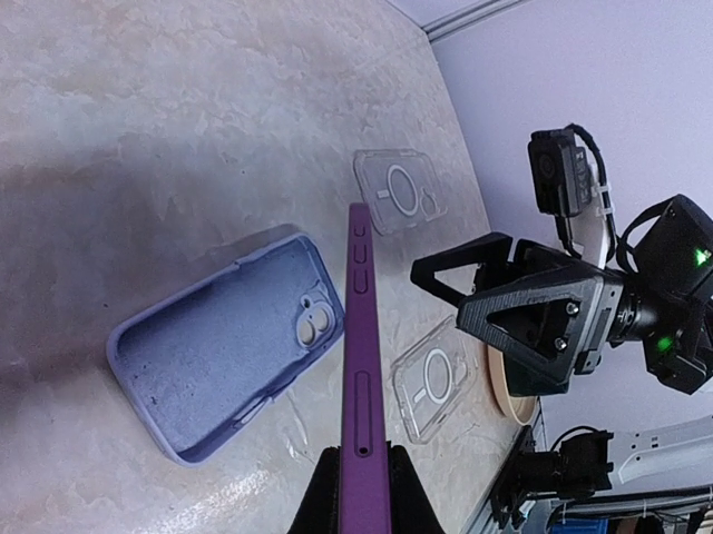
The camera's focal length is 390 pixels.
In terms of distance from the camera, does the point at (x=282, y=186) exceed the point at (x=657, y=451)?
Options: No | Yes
No
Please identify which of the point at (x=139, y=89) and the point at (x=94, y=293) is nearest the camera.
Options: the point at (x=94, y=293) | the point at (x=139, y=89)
the point at (x=94, y=293)
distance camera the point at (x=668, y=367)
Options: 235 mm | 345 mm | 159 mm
235 mm
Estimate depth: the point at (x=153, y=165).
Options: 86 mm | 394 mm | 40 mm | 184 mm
184 mm
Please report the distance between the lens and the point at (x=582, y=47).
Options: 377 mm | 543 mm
543 mm
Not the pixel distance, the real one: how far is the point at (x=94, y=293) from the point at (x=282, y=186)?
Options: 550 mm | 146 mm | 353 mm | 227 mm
146 mm
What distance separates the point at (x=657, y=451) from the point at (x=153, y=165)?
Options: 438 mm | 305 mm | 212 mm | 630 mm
630 mm
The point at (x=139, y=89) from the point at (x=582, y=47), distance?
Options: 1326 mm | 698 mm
698 mm
